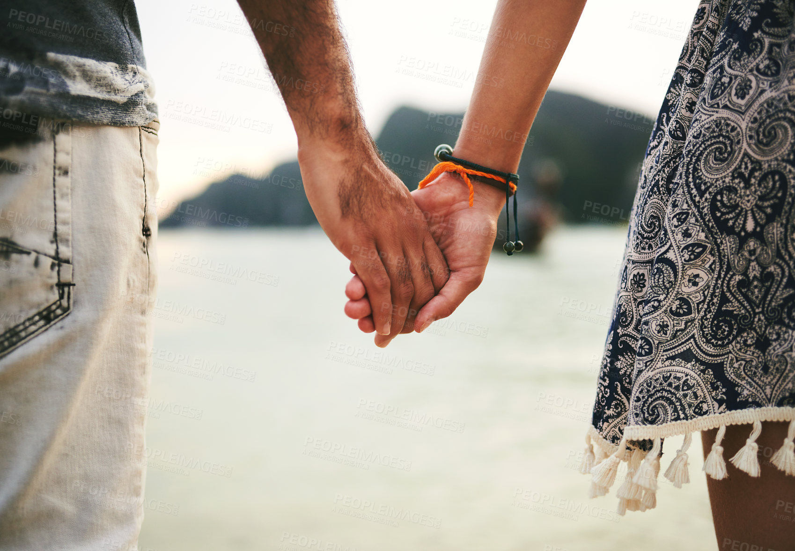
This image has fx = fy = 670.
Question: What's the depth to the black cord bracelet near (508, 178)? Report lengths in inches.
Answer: 20.9

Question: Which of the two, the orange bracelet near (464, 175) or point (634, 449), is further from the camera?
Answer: orange bracelet near (464, 175)

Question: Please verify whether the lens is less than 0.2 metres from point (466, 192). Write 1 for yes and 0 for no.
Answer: 0

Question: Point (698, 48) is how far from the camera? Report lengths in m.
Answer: 0.365

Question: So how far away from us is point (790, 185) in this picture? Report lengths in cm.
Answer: 31.2

